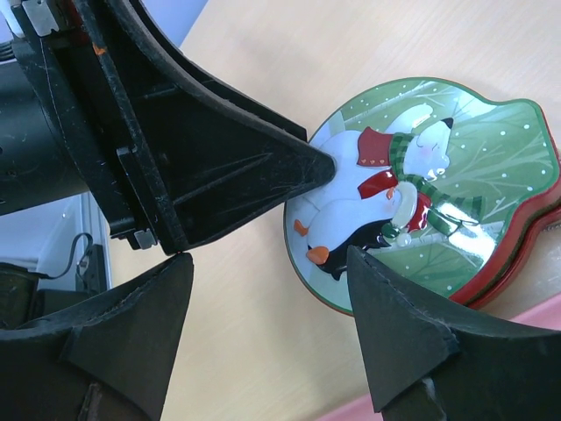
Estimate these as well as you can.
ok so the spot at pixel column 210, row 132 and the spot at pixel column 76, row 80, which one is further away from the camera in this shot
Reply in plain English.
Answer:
The spot at pixel column 210, row 132 is more distant.
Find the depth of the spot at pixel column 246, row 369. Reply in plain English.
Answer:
It's roughly 225 mm from the lens.
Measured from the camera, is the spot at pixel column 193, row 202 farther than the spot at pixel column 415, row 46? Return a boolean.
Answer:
false
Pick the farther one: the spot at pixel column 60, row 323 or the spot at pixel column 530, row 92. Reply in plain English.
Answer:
Farther: the spot at pixel column 530, row 92
